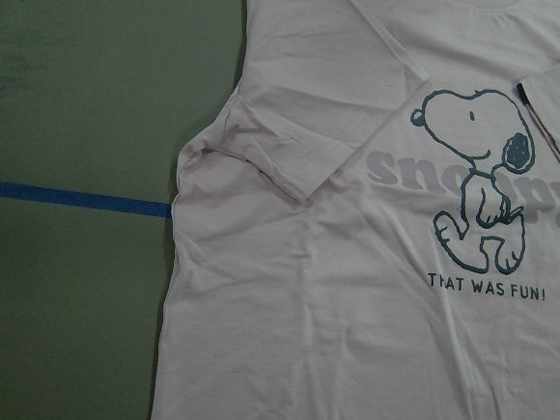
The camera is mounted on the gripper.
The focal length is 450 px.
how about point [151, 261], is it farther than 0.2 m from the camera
yes
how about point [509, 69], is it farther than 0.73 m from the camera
no
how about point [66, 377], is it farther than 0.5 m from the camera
no
